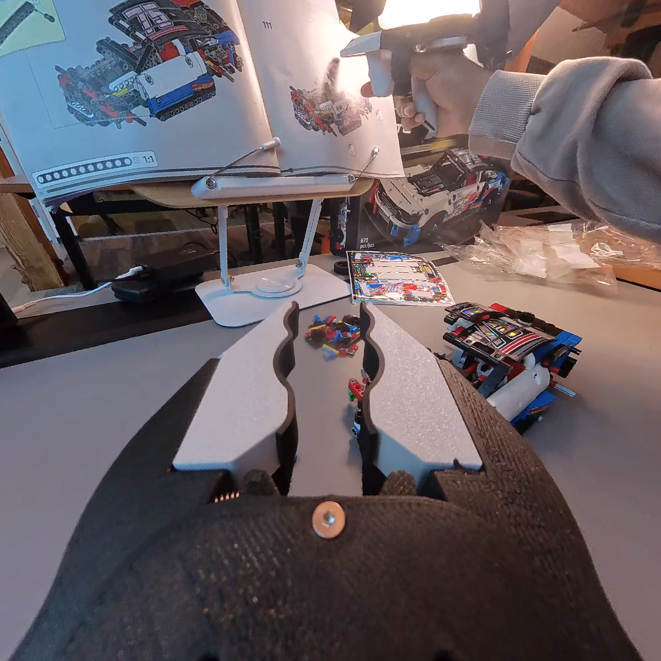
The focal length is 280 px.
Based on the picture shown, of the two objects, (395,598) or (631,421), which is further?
(631,421)

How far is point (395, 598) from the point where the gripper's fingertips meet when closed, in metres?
0.12

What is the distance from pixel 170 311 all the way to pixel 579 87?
1.731 feet

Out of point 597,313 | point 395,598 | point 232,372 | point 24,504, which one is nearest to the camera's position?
point 395,598

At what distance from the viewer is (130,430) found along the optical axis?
8.92 inches

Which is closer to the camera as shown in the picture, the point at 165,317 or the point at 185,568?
the point at 185,568

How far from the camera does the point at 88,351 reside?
0.31 m

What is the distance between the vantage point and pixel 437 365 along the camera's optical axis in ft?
0.30

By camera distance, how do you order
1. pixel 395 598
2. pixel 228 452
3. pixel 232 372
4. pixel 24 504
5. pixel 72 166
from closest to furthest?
pixel 395 598 < pixel 228 452 < pixel 232 372 < pixel 24 504 < pixel 72 166

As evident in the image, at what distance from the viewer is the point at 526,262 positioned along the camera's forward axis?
52.8 centimetres

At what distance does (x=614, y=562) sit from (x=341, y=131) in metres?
0.48

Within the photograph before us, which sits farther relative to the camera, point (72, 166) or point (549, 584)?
point (72, 166)

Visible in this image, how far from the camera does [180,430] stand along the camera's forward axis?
0.231ft

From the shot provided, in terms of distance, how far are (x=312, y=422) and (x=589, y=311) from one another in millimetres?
470

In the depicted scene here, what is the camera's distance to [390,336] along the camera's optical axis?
105mm

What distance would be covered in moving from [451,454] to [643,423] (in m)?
0.31

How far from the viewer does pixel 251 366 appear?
3.58 inches

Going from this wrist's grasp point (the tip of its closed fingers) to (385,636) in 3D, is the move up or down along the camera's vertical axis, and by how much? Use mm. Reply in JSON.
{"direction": "down", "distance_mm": 57}

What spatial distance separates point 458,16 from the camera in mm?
292

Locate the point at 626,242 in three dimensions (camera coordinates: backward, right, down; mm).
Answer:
(-508, 541, -161)

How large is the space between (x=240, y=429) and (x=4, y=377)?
36.0 cm

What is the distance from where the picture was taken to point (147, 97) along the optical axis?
0.25 metres

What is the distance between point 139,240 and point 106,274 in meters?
1.01

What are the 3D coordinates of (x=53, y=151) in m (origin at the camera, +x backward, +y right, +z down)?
(-0.246, -0.245, -0.159)

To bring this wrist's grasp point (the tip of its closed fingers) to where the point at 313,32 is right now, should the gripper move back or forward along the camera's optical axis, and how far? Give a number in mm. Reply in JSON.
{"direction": "forward", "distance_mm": 187}

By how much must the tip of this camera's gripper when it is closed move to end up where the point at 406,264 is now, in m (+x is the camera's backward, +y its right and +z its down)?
(-0.362, 0.141, -0.108)

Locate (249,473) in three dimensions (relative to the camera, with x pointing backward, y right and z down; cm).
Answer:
(-6.2, -1.8, 3.2)
